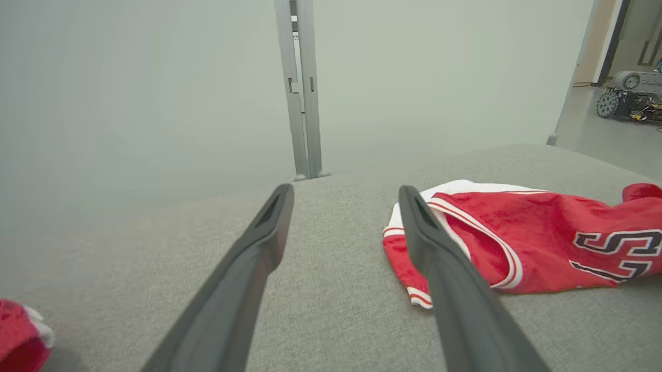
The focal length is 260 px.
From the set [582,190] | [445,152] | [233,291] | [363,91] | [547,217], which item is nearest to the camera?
[233,291]

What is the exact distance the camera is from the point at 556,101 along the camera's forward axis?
92.8 centimetres

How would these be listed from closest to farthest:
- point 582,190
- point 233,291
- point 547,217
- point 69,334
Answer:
point 233,291 → point 69,334 → point 547,217 → point 582,190

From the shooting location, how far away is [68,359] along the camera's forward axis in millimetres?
194

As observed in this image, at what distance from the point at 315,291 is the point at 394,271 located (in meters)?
0.08

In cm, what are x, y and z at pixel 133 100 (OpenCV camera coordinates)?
(-43.0, -18.6, 56.3)

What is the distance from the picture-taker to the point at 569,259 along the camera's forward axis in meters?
0.24

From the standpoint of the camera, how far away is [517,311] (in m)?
0.21

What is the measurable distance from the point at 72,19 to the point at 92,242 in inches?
18.05

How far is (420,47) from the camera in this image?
0.69m

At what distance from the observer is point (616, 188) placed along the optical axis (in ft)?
1.24

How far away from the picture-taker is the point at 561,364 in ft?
0.59

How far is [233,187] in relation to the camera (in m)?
0.72

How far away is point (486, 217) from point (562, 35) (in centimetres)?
95.8

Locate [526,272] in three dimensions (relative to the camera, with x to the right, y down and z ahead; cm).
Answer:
(16.9, 7.5, 22.2)

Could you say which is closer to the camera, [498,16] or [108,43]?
[108,43]

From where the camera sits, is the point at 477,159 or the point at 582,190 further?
the point at 477,159

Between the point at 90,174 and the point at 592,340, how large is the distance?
2.889 ft

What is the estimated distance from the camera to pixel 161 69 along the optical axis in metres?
0.55

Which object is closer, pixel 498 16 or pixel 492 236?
pixel 492 236

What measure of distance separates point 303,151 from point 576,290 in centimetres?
61.7

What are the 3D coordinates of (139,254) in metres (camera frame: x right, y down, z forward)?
(-0.218, 0.077, 0.298)

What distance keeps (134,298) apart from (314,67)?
0.58 metres
